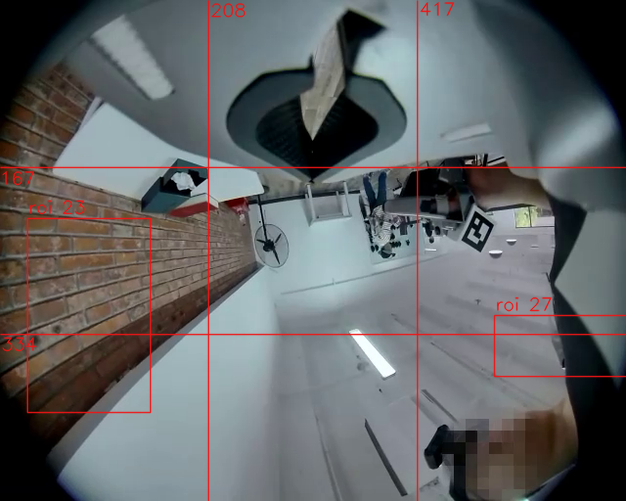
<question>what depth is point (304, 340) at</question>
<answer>About 3.00m</answer>
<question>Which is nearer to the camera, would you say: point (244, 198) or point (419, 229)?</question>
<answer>Point (244, 198)</answer>
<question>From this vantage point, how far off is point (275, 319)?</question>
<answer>About 2.90m</answer>
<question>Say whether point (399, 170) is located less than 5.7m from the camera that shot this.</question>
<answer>Yes</answer>
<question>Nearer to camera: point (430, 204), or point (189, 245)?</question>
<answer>Point (430, 204)</answer>
